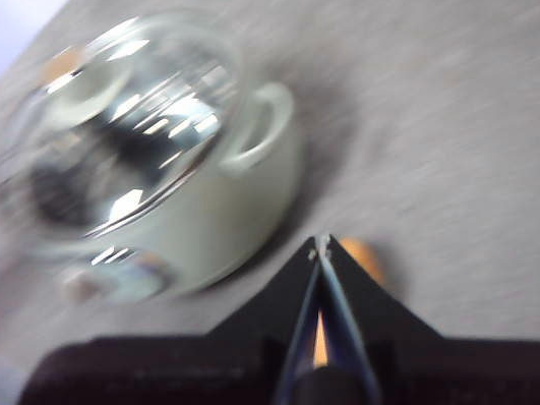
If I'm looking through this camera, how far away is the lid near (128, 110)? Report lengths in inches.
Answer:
It's 18 inches away.
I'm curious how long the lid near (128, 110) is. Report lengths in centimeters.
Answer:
I'd say 22 centimeters.
